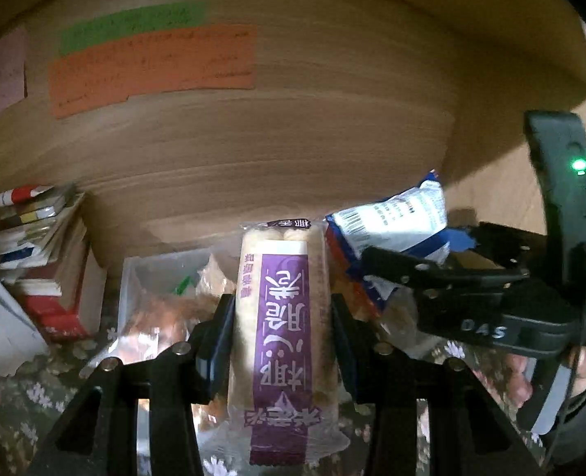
- Is it the case that the surface at x=287, y=97 lies farther from the camera than the surface at x=178, y=60? Answer yes or no.
- Yes
- how far away is the surface at x=191, y=148 from the camera in this shot
Round it.
- Somewhere near 0.22m.
- What's the depth of the surface at x=133, y=159 in this frame? Round it.
- Around 0.20m.
